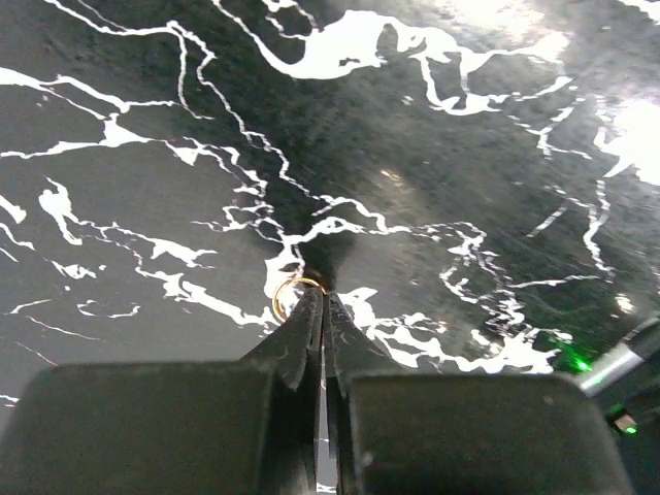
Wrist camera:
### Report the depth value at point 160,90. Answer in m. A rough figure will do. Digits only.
0.11

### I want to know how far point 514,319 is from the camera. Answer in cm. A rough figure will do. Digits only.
17

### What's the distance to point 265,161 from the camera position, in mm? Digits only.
127

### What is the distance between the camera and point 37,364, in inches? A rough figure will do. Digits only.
7

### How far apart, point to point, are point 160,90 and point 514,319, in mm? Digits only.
157

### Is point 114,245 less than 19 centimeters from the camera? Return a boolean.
True

